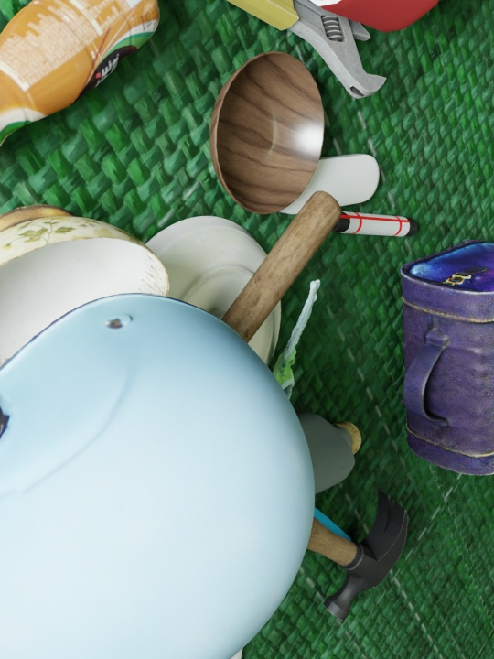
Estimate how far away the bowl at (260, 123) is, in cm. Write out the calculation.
Edge pixels: (267, 52), (267, 213)
Physical size across the line of sight ~ 12.4 cm
Apparent size = 213 - 52 = 161 px
Focal length ~ 840 px
Depth = focal length * physical size / apparent size = 840 * 12.4 / 161 = 64.7 cm
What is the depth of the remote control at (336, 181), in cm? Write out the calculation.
Edge pixels: (281, 210), (373, 195)
Physical size across the line of sight ~ 8.1 cm
Apparent size = sqrt((373 - 281)**2 + (210 - 195)**2) = 93 px
Depth = focal length * physical size / apparent size = 840 * 8.1 / 93 = 73.2 cm
